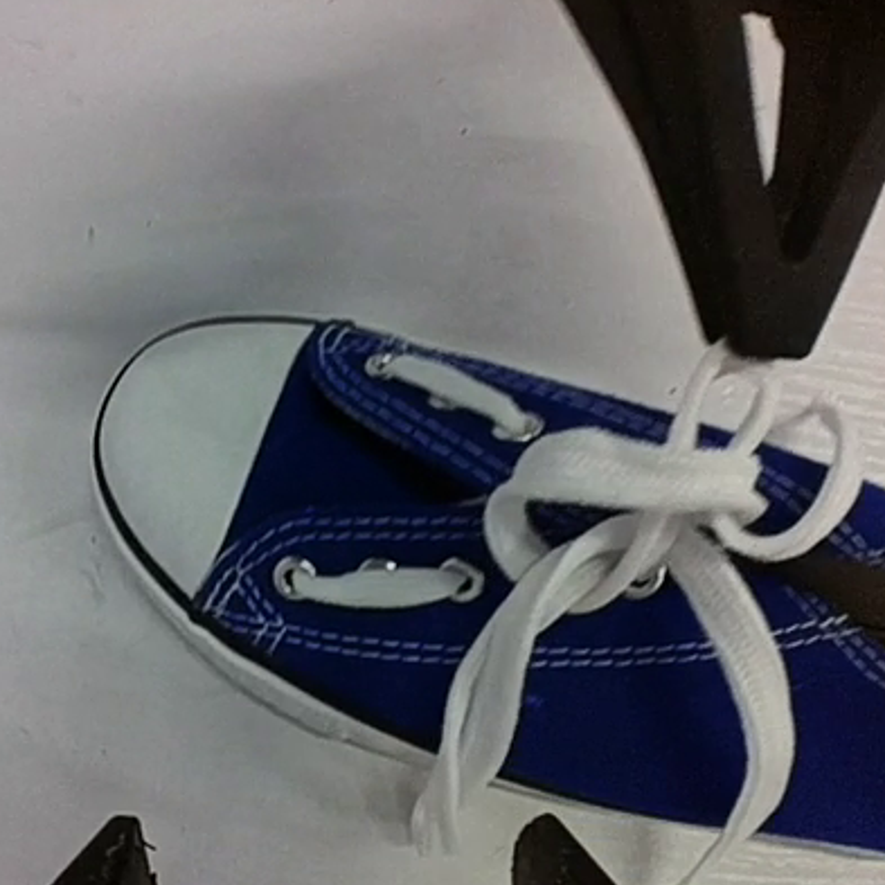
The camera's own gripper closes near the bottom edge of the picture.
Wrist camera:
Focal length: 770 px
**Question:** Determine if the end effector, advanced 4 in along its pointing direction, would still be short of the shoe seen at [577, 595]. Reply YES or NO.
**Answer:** NO

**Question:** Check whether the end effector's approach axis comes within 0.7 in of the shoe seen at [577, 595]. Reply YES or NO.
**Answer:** NO

